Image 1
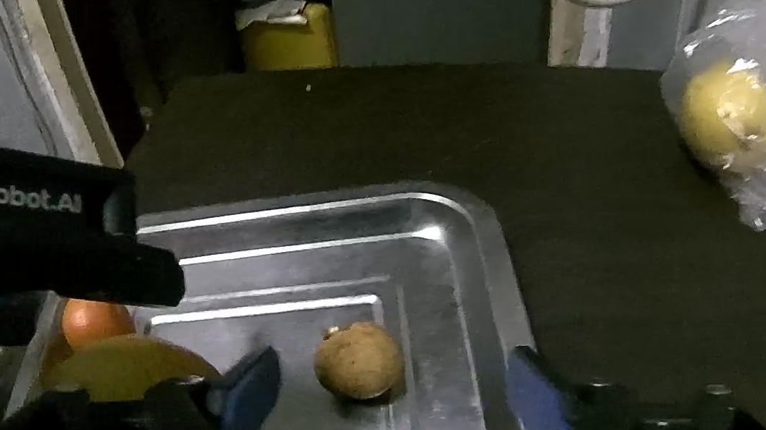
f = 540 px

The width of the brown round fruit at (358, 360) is 31mm.
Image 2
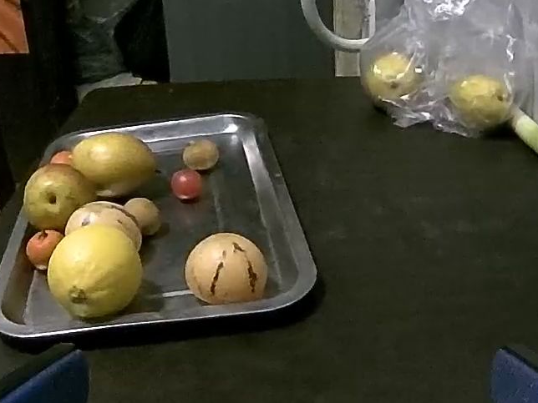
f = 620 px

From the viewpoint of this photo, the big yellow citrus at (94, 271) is 332mm away.
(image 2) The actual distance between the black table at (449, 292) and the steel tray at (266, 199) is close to 163mm.
